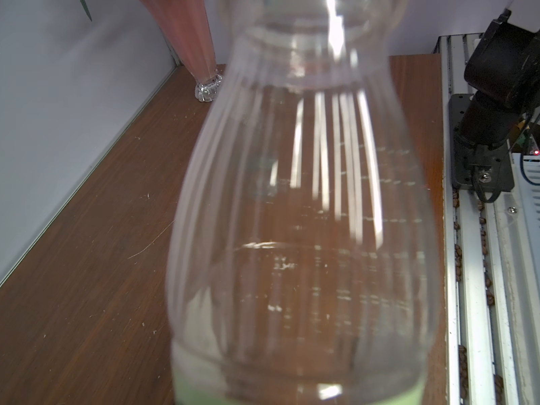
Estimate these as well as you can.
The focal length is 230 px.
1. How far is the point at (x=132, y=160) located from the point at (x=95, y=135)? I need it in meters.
approx 0.121 meters
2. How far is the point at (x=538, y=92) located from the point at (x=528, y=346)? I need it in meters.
approx 0.259 meters
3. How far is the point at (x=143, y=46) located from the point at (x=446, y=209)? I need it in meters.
approx 0.776 meters
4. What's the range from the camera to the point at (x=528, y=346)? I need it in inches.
Roughly 8.6 inches.
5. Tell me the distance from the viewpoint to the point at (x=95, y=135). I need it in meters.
About 0.561 meters.
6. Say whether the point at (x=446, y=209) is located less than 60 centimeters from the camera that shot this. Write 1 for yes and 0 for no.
1
